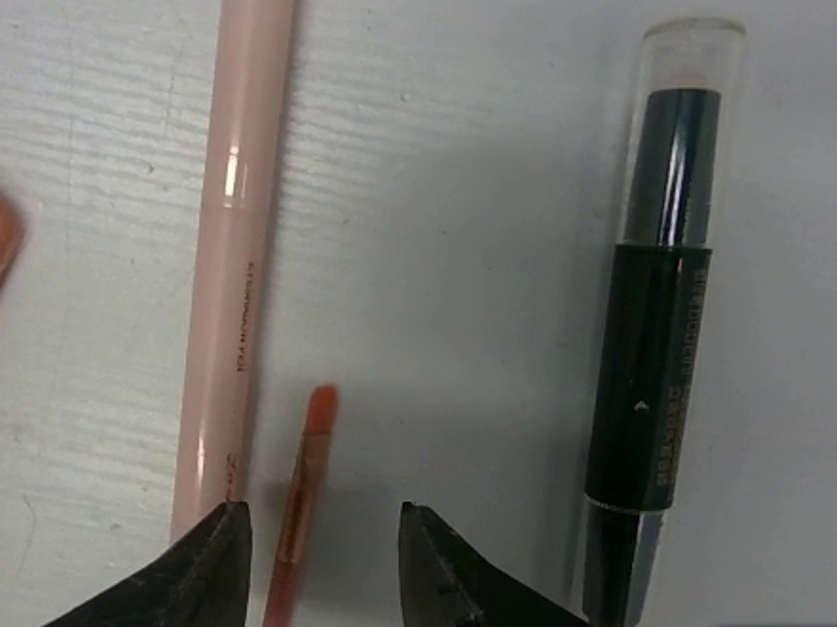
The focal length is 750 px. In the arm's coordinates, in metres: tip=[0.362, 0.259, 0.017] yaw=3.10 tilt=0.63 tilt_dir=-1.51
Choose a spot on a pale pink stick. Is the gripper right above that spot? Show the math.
Pale pink stick: at (262, 57)
Spot straight below the gripper: (327, 498)
Offset right in the picture ≈ -0.012 m
Offset up in the picture ≈ 0.088 m
Picture right, in the arm's axes = (cos(yaw), sin(yaw)) = (cos(3.10), sin(3.10)) = (-0.999, 0.042)
Picture up, in the arm's axes = (-sin(yaw), cos(yaw)) = (-0.042, -0.999)
Move = offset right × picture right + offset up × picture up = -0.012 × (-0.999, 0.042) + 0.088 × (-0.042, -0.999) = (0.008, -0.088) m
Goal = tip + move = (0.362, 0.259) + (0.008, -0.088) = (0.370, 0.171) m
Distance to move = √(0.008² + (-0.088)²) = 0.088 m
Lined up (within 0.02 m)? 0.088 ≥ 0.02, so no
